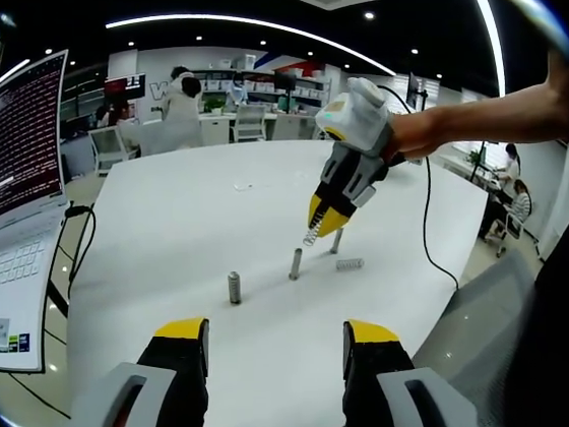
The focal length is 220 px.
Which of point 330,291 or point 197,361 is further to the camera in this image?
point 330,291

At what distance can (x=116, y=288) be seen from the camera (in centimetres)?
25.9

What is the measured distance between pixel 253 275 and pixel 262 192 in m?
0.318

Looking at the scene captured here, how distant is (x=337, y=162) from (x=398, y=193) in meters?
0.591

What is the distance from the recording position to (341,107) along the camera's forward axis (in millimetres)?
206

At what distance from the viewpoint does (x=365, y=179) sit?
0.794ft

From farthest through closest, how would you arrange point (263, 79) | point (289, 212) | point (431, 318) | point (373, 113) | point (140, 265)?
1. point (263, 79)
2. point (289, 212)
3. point (140, 265)
4. point (431, 318)
5. point (373, 113)

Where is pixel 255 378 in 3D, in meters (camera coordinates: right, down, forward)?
(-0.032, 0.188, 0.191)

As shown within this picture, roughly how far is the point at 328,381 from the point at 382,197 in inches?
24.47

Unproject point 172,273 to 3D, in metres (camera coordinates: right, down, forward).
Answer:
(-0.187, 0.099, 0.313)

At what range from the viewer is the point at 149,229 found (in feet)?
1.343

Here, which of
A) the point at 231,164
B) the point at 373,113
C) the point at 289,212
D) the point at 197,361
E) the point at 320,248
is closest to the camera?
the point at 197,361

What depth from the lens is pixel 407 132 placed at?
218 millimetres

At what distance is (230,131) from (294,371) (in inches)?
125.50

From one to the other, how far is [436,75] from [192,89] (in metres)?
5.926

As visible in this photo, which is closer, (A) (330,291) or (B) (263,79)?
(A) (330,291)

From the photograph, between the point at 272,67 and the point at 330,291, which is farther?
the point at 272,67

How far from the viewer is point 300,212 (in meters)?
0.532

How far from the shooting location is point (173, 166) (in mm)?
781

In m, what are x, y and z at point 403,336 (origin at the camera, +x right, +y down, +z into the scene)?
(0.179, 0.179, 0.245)

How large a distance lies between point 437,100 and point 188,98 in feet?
19.170

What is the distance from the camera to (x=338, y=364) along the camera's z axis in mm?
213

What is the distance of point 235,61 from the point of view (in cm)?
464.3
